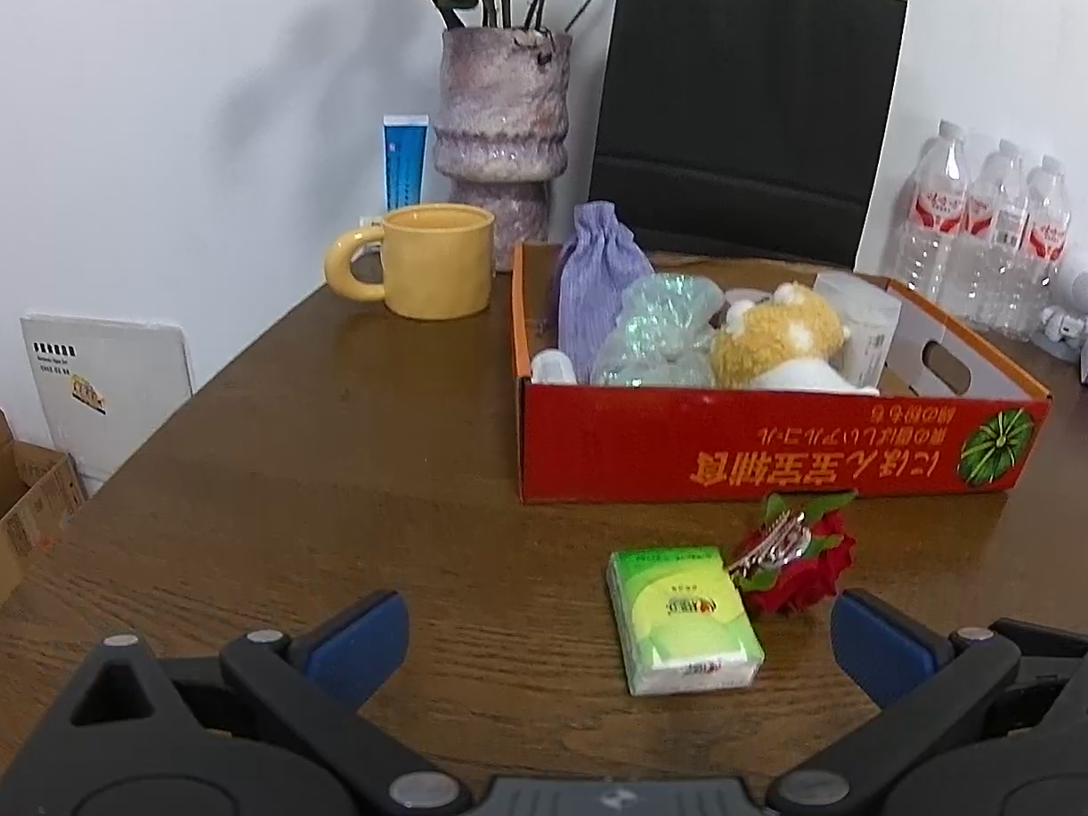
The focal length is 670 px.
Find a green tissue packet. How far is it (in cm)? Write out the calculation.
Pixel: (686, 618)
Edge pixels: (617, 632), (744, 607)
Span in the image = sqrt((744 - 617)^2 + (632 - 607)^2) = 129 px
Actual span: about 5.2 cm
Depth = focal length * actual span / span in the image = 670 * 5.2 / 129 = 27.0 cm
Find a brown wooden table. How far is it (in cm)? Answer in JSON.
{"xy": [316, 458], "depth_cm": 34.7}
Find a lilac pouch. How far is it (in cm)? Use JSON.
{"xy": [596, 289], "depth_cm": 46.1}
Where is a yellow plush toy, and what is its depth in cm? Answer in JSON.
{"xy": [783, 342], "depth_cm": 38.0}
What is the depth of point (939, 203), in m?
0.62
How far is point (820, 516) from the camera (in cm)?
28.4
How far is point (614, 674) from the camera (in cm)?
25.1
